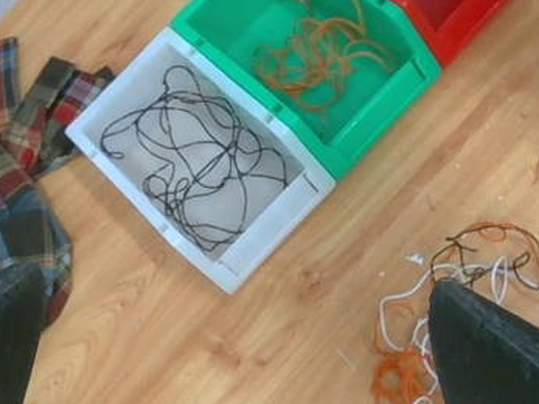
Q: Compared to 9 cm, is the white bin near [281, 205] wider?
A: yes
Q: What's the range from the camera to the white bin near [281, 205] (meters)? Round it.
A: 0.51 m
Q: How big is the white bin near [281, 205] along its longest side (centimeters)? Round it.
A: 19 cm
